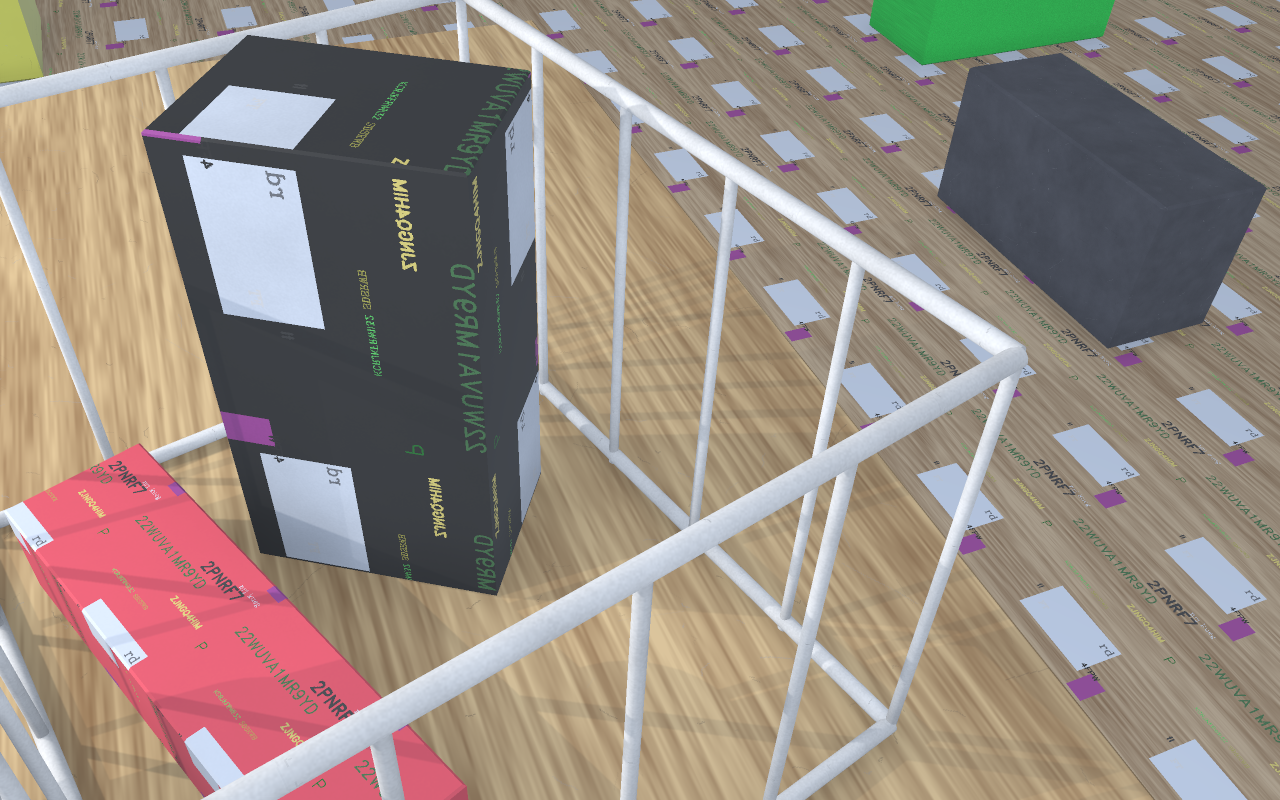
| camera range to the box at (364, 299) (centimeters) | 32.1 |
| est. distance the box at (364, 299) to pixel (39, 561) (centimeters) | 14.8 |
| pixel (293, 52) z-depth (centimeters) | 33.5 |
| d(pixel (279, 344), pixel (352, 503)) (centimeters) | 6.9 |
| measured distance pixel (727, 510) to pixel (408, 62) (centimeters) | 18.9 |
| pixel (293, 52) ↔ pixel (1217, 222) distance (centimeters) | 151.2 |
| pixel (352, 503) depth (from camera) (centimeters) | 38.3 |
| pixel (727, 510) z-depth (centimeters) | 21.7 |
